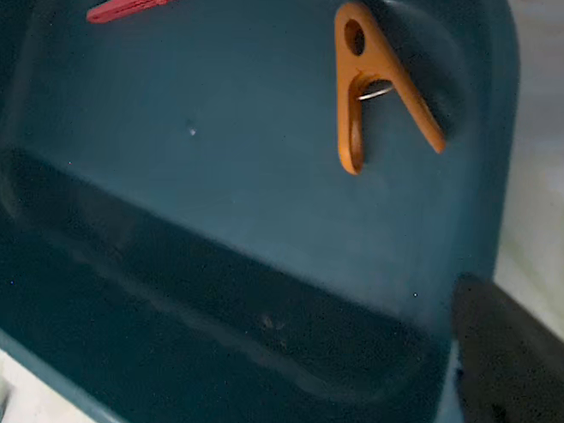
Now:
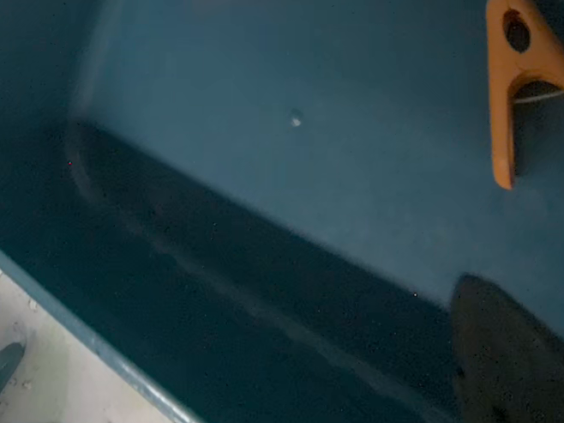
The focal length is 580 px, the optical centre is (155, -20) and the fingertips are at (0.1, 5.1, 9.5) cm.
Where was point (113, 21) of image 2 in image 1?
[35, 54]
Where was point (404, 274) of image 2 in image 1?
[281, 258]
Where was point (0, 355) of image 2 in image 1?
out of view
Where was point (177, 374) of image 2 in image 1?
[95, 374]
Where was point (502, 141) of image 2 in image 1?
[346, 133]
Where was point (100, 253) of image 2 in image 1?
[22, 268]
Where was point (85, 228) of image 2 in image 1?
[12, 249]
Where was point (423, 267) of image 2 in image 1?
[295, 250]
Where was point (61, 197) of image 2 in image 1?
out of view
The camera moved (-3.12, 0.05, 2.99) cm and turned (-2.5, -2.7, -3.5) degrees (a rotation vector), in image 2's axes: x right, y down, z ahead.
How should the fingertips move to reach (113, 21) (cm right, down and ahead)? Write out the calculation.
Match in image 1: (35, 54)
Lens distortion: small
Corrected for the turn = (35, 54) rotated by (2.5, 2.7, 3.5) degrees = (60, 21)
Shift in x = 60 − 113 = -53 px
Pixels from centre = 60 − 155 = -95 px
Depth = (focal length × move right − pixels from centre × move ahead) / shift = (580 × (-3.12) − (-95) × 2.99) / (-53) = (-1809.6 − (-284.05)) / (-53) = -1525.55 / (-53) = 28.8 cm
Right of the camera = (x − centre x) × depth / focal length = (113 − 155) × 28.8 / 580 = -2.1 cm
Down from the camera = (y − centre y) × depth / focal length = (21 − (-20)) × 28.8 / 580 = 2.0 cm
From the fingertips = (right, down, depth) − fingertips = (-2.1, 2.0, 28.8) − (0.1, 5.1, 9.5) = (-2.2, -3.1, 19.3) cm
Between the fingers? no
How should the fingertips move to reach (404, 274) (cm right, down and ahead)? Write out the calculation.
Match in image 1: (281, 258)
Lens distortion: small
Corrected for the turn = (281, 258) rotated by (2.5, 2.7, 3.5) degrees = (291, 238)
Shift in x = 291 − 404 = -113 px
Pixels from centre = 291 − 155 = 136 px
Depth = (focal length × move right − pixels from centre × move ahead) / shift = (580 × (-3.12) − 136 × 2.99) / (-113) = (-1809.6 − 406.64) / (-113) = -2216.24 / (-113) = 19.6 cm
Right of the camera ≈ 8.4 cm
Down from the camera ≈ 9.2 cm
From the fingertips = (right, down, depth) − fingertips = (8.4, 9.2, 19.6) − (0.1, 5.1, 9.5) = (8.3, 4.1, 10.1) cm
Between the fingers? no
